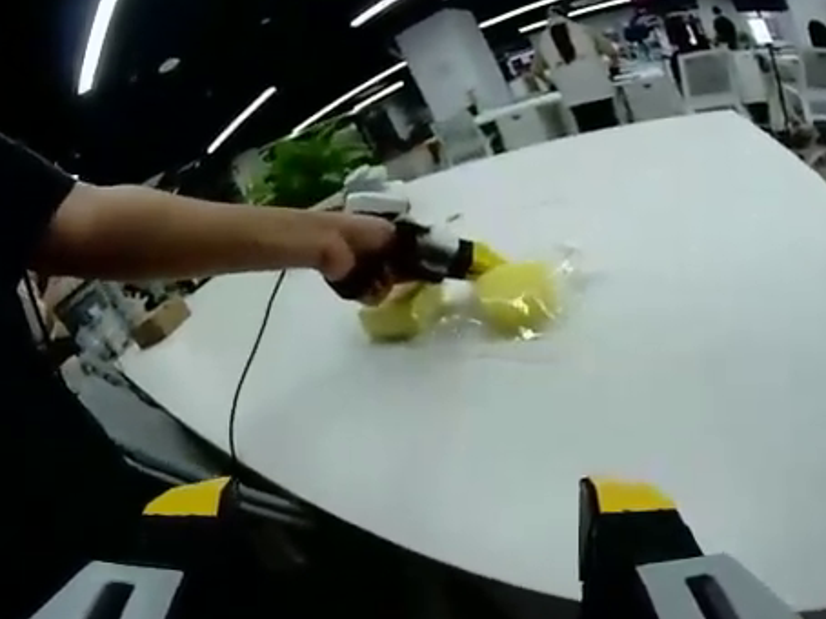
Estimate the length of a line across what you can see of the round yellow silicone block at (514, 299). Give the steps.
Physical span ≈ 7.5 cm
Edges: (481, 308), (557, 289)
Span in the image = √((557 − 481)² + (308 − 289)²) = 78 px
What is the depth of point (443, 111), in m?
4.988
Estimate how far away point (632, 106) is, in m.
2.237
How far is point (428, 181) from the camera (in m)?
1.290
